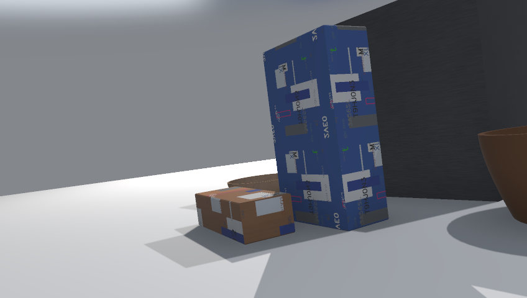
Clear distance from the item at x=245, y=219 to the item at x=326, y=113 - 0.019m
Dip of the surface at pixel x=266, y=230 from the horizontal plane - 90°
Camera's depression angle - 2°
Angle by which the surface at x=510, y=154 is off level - 80°
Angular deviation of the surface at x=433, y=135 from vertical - 0°
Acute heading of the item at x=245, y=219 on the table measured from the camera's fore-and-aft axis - 26°
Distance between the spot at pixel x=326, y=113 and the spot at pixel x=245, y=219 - 0.102m
